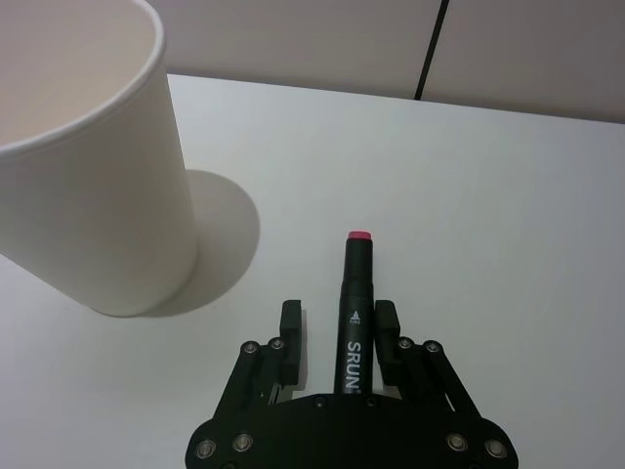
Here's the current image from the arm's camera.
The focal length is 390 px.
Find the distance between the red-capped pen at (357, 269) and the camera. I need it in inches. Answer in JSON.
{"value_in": 7.2}

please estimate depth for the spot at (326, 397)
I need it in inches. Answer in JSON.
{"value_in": 4.7}

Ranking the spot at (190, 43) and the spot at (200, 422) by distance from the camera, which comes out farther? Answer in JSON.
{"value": "spot at (190, 43)"}

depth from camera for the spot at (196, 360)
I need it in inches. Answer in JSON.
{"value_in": 6.7}

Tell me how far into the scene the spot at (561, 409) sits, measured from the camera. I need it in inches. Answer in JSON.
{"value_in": 6.5}

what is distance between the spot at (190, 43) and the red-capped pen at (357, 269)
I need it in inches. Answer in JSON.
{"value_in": 8.3}

